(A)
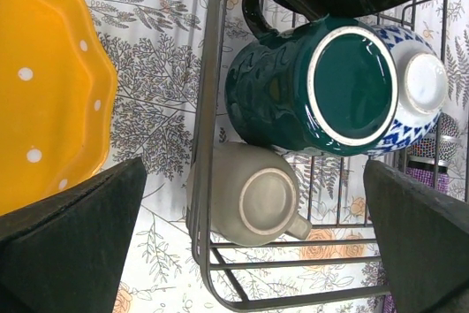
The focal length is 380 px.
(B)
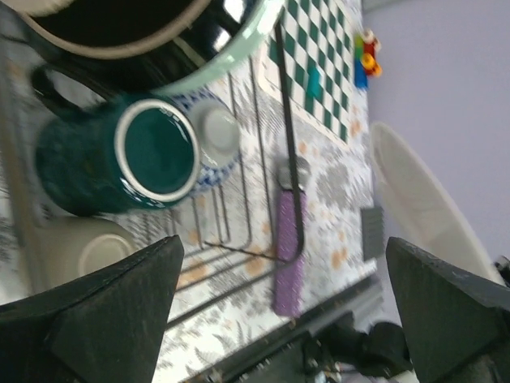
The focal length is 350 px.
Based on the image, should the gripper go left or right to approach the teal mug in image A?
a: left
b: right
b
